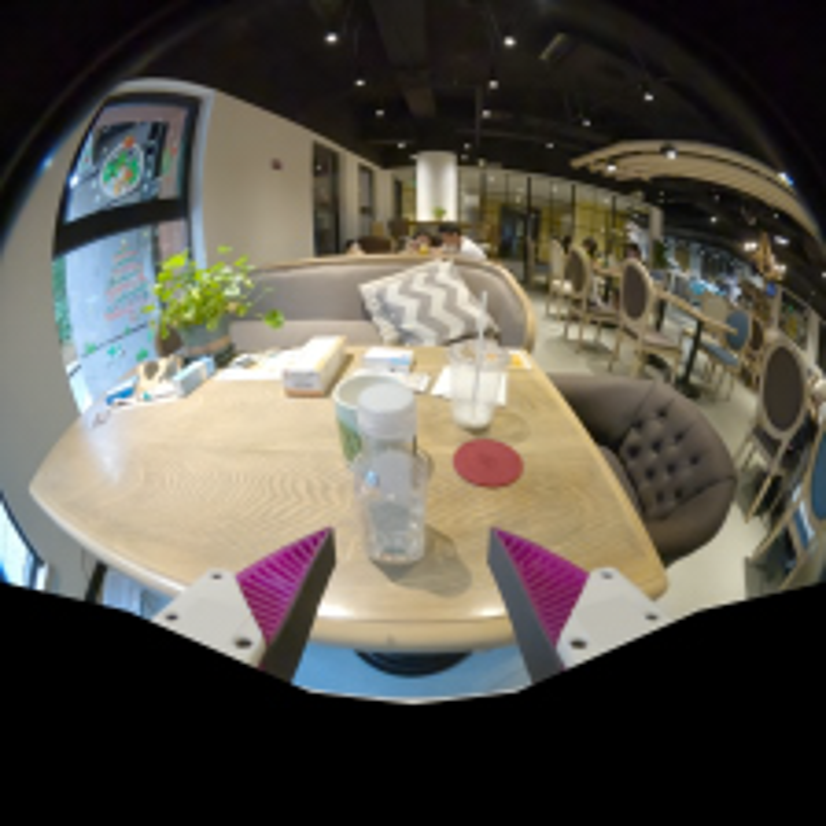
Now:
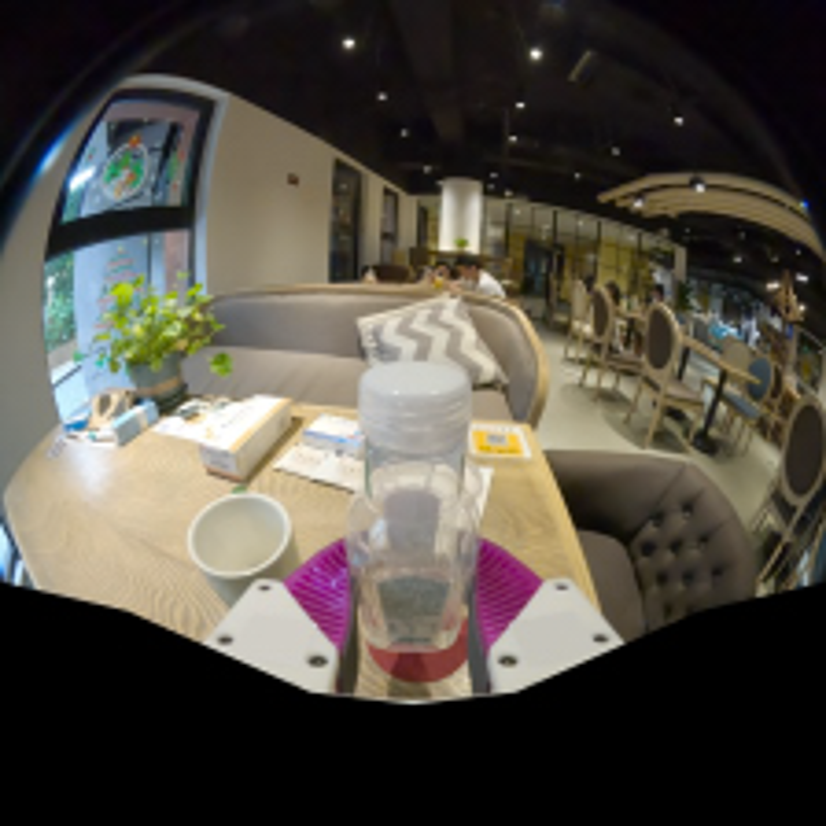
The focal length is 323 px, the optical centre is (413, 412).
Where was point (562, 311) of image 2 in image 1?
[541, 272]
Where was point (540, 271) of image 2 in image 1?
[516, 234]
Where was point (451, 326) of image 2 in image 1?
[446, 285]
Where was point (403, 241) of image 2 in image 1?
[381, 214]
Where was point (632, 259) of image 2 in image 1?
[607, 220]
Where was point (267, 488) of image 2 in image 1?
[351, 393]
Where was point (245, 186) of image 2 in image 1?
[234, 174]
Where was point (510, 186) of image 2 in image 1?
[484, 155]
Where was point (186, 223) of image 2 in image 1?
[182, 213]
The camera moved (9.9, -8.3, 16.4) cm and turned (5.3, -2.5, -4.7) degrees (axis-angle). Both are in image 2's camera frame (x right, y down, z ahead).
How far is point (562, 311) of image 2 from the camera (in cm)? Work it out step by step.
In image 1: (541, 272)
Lens distortion: too large to triangulate
Depth by eye ≈ 561.7 cm
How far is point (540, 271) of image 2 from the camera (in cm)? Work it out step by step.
In image 1: (516, 234)
Lens distortion: too large to triangulate
Depth by eye ≈ 554.6 cm
